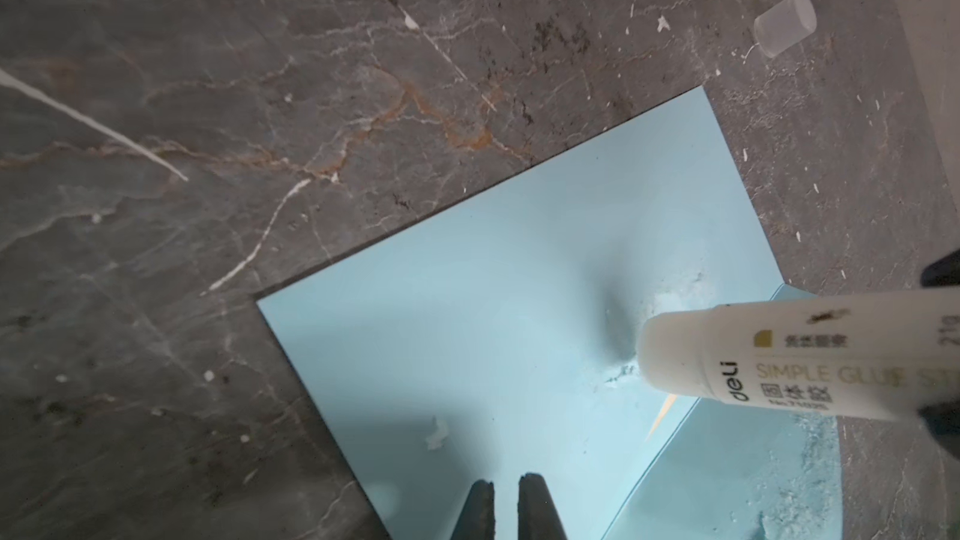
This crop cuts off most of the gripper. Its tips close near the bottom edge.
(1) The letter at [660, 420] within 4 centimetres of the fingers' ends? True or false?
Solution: false
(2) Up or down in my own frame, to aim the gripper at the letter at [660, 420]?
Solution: down
